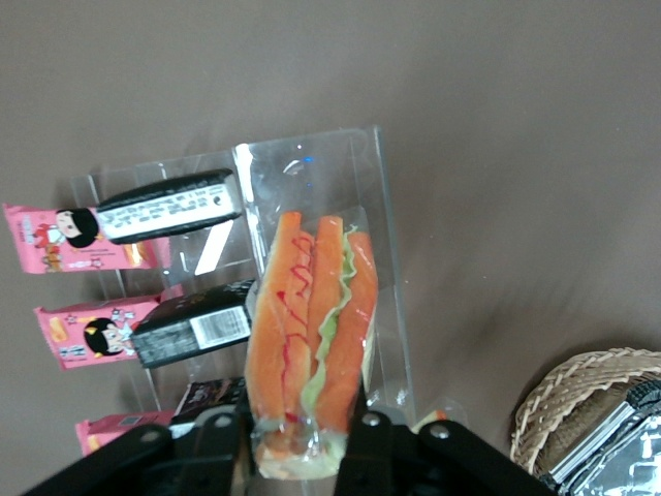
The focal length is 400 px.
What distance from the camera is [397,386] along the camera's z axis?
0.40 m

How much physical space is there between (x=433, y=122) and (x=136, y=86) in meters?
0.26

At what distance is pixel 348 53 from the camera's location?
331mm

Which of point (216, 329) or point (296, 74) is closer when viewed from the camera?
point (216, 329)

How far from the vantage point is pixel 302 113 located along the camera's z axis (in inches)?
13.46

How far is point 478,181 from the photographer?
0.36 m

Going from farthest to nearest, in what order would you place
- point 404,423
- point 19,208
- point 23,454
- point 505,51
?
point 23,454 → point 505,51 → point 19,208 → point 404,423

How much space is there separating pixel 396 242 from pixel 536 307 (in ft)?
0.51

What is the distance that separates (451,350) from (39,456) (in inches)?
17.70

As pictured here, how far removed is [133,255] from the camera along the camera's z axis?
304 millimetres

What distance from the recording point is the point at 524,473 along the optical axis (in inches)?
3.40

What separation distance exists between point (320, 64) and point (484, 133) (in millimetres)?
154

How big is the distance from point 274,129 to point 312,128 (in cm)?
3.3

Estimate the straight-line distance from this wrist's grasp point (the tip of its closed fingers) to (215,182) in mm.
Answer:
122

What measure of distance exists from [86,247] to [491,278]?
349mm

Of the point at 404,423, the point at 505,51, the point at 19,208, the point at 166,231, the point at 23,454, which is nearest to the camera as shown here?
the point at 404,423

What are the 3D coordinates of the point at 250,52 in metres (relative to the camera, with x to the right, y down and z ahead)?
(-0.070, -0.164, 0.330)

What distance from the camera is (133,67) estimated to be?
33.1 centimetres

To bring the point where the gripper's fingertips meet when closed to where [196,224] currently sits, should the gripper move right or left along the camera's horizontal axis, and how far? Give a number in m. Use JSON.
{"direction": "left", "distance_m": 0.067}

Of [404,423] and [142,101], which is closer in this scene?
[404,423]

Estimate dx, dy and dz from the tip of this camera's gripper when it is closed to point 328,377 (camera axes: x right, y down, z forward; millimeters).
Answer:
(8, -13, -31)

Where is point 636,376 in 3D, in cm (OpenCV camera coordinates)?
(25.9, 11.0, 33.8)

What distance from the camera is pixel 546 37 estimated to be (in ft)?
1.08

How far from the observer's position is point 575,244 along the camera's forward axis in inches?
14.65

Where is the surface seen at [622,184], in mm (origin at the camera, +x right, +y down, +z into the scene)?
(262, -58, 359)

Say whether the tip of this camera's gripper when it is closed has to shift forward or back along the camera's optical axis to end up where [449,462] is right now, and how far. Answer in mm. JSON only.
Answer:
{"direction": "back", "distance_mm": 61}

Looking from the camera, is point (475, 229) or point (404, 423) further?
point (475, 229)
